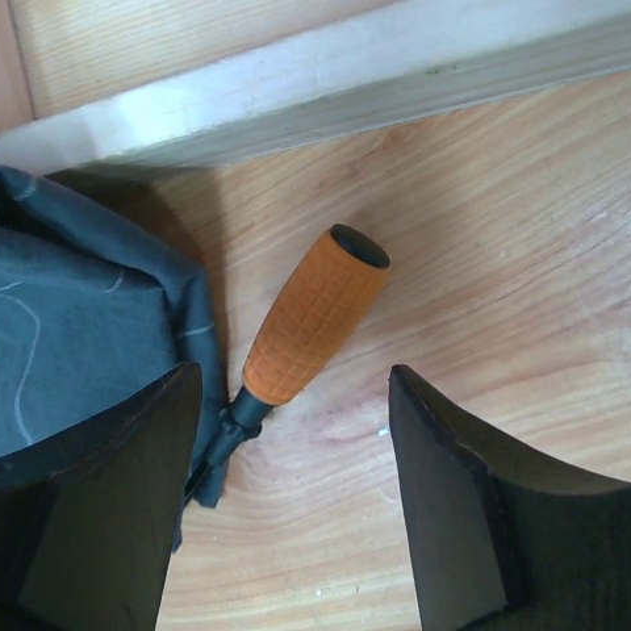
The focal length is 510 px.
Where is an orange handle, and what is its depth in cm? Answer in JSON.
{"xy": [313, 316], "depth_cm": 15.9}
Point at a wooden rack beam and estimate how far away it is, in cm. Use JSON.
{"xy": [359, 79], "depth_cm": 11.5}
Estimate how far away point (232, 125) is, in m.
0.129
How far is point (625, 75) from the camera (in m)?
0.142
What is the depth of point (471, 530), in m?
0.073
